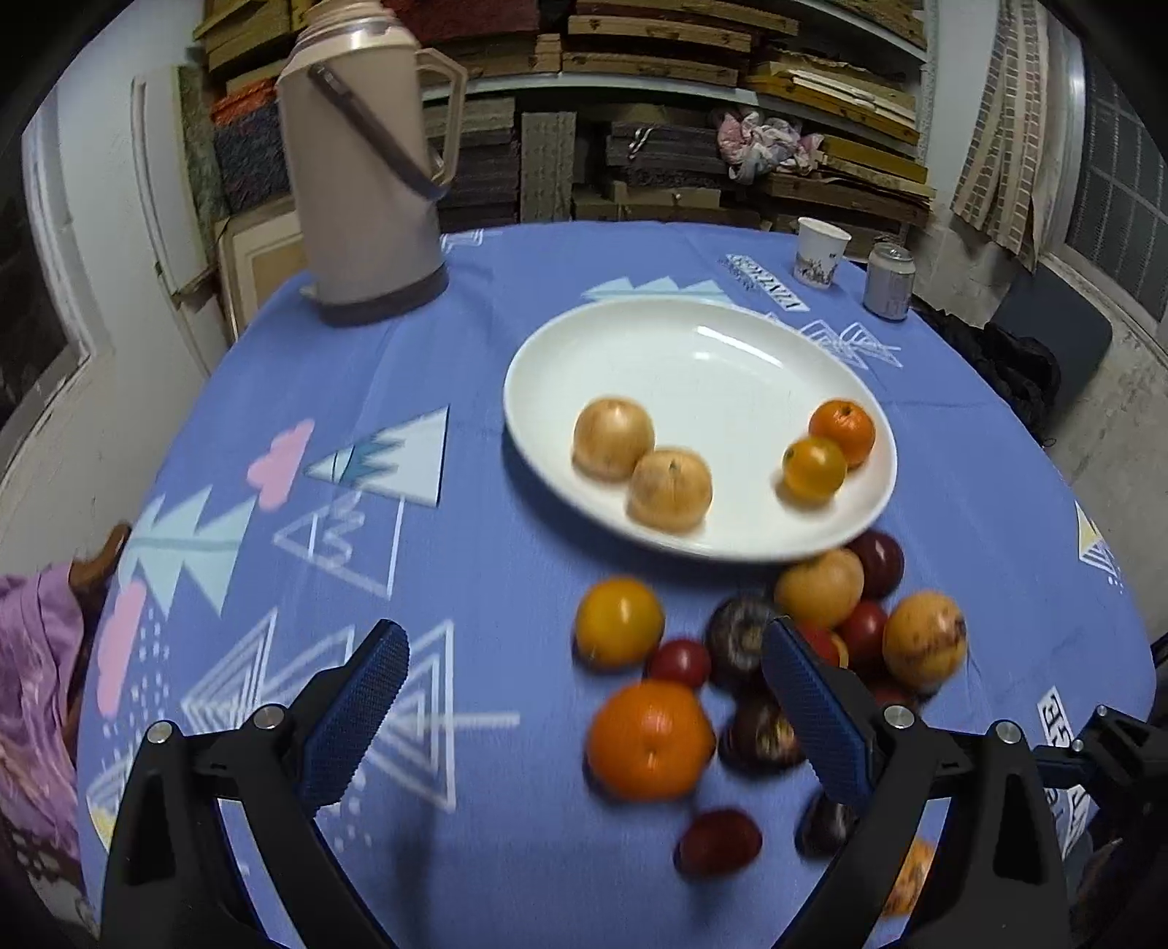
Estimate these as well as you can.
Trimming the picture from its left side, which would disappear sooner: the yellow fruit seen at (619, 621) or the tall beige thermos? The tall beige thermos.
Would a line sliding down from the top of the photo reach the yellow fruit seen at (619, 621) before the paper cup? No.
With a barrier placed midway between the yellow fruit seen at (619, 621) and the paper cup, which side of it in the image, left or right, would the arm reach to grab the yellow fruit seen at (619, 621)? Left.
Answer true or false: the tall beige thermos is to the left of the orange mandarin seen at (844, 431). True.
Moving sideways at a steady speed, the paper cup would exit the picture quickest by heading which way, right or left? Right.
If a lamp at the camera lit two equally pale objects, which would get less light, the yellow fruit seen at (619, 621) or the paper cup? The paper cup.
